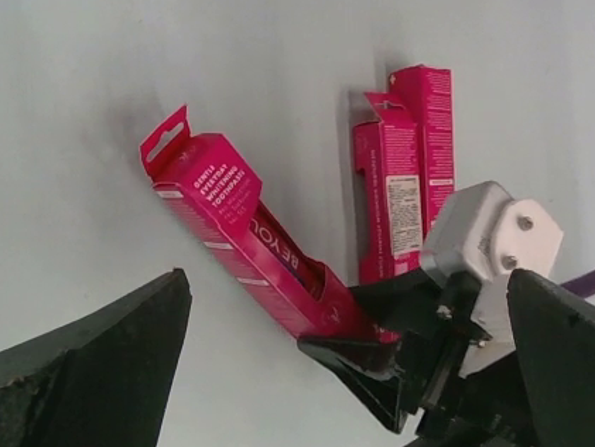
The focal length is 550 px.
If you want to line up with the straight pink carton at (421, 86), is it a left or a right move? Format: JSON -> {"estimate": "right"}
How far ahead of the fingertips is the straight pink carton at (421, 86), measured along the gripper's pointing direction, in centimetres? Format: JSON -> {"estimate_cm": 24.5}
